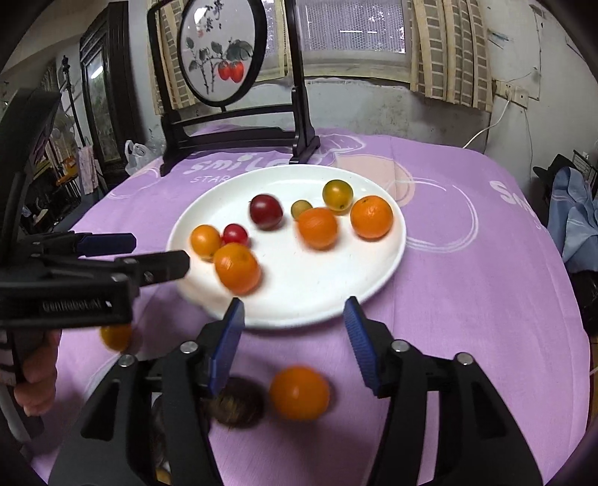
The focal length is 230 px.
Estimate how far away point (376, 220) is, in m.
0.22
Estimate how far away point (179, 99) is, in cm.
89.6
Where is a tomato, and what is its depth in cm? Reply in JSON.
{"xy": [337, 194], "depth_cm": 26.2}
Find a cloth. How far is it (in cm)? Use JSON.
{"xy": [480, 280], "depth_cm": 17.5}
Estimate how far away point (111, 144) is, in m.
1.13
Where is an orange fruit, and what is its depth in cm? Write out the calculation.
Location: (235, 264)
Edges: (222, 246), (251, 290)
Apparent size = sqrt((251 - 222)^2 + (290 - 246)^2) = 53 px
Physical size ≈ 4.6 cm
Distance = focal length * physical size / apparent size = 230 * 4.6 / 53 = 20.0 cm
